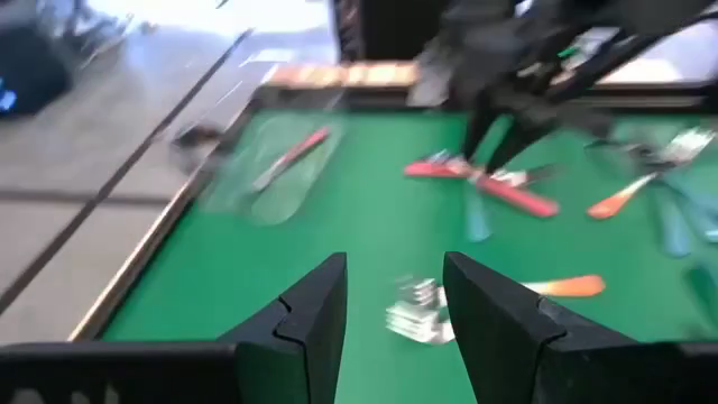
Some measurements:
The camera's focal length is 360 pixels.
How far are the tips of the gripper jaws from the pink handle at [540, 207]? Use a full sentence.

The pink handle at [540, 207] lies roughly 14.8 inches from the fingertips.

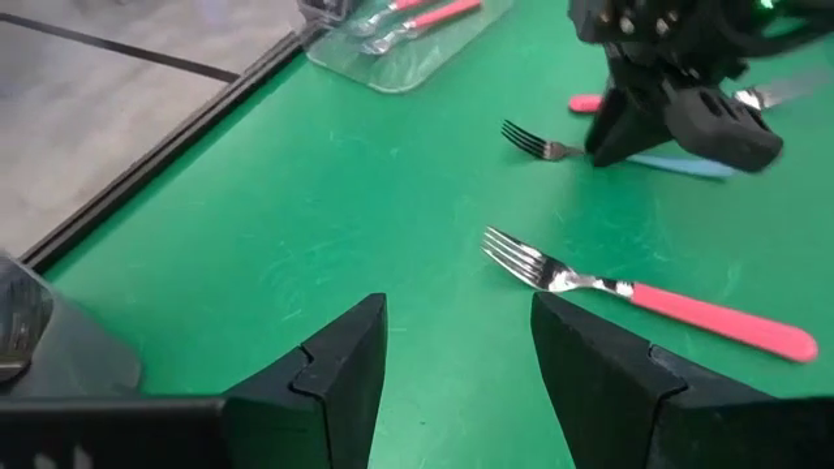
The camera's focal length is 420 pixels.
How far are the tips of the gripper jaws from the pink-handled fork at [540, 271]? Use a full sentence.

The pink-handled fork at [540, 271] lies roughly 7.1 inches from the fingertips.

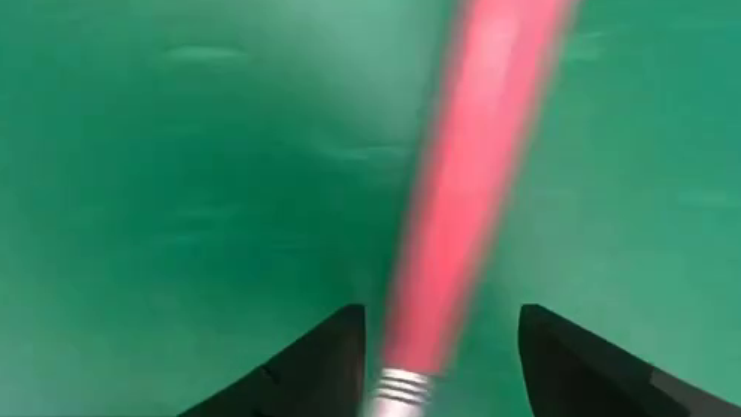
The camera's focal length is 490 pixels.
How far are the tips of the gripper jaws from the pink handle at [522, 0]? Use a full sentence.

The pink handle at [522, 0] lies roughly 2.8 inches from the fingertips.

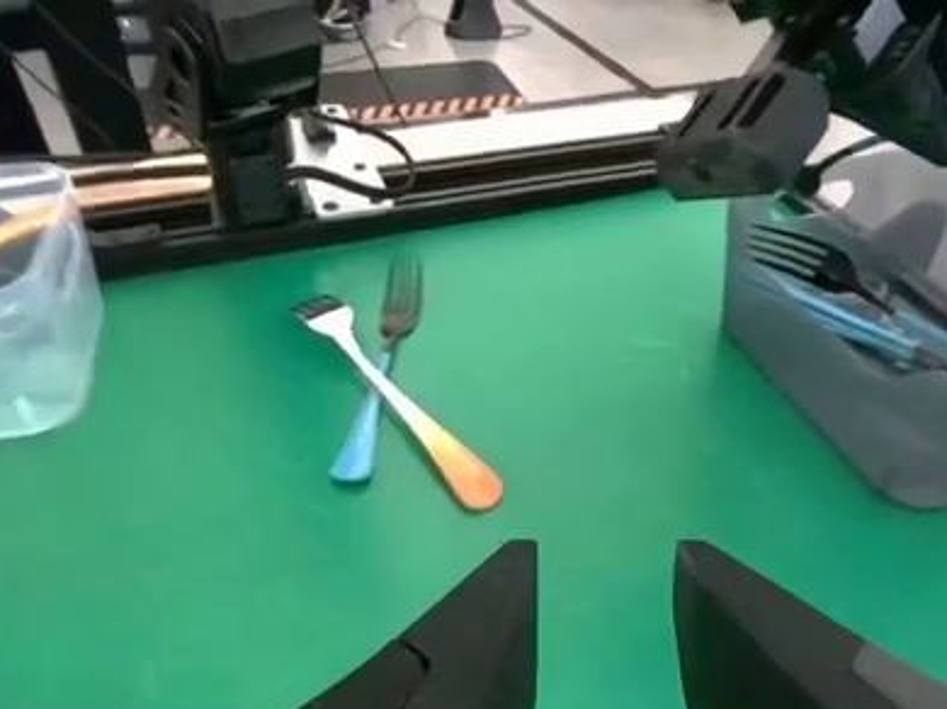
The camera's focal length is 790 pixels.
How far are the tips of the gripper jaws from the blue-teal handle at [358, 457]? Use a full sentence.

The blue-teal handle at [358, 457] lies roughly 11.4 inches from the fingertips.

